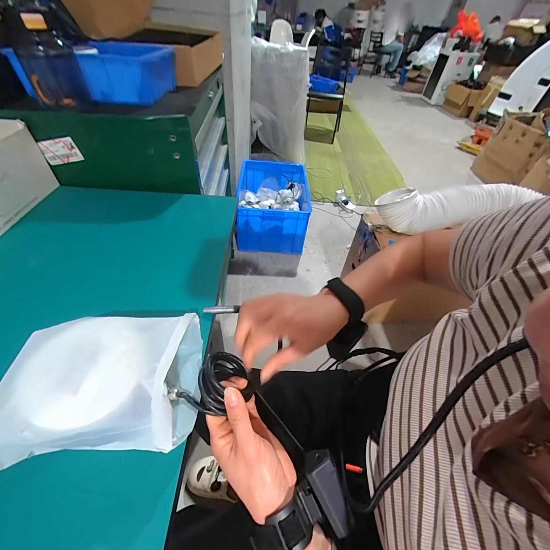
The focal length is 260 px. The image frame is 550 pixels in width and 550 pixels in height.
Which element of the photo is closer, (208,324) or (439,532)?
(439,532)

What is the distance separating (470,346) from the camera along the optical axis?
9.35 inches

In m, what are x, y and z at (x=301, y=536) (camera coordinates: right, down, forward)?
(0.024, 0.235, 0.235)

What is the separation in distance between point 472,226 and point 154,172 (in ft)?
1.96

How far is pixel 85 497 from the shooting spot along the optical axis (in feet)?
0.77

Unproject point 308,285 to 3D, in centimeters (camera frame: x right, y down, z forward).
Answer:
(19.7, 6.2, 153.0)

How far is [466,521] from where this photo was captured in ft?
0.58

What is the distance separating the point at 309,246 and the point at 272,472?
152.7 cm

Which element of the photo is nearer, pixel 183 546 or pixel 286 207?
pixel 183 546

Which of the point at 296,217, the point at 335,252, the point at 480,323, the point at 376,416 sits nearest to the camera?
the point at 480,323

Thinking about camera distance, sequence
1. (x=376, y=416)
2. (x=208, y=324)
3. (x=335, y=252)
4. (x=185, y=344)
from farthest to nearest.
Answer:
(x=335, y=252)
(x=376, y=416)
(x=208, y=324)
(x=185, y=344)

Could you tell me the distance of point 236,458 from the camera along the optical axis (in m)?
0.26

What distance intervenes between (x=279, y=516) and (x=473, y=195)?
1158mm

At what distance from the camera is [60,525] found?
223mm

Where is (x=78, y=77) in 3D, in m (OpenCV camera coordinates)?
(-0.379, -0.381, 0.503)

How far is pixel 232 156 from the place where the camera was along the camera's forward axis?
141.7 centimetres

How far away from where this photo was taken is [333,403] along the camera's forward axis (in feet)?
1.62

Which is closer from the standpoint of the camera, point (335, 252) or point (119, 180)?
point (119, 180)

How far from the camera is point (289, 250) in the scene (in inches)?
63.49

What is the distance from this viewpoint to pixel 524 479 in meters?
0.15

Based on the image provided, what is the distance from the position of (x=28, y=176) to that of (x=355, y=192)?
6.841ft

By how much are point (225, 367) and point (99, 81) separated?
0.64 meters

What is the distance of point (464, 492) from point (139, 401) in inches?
10.19
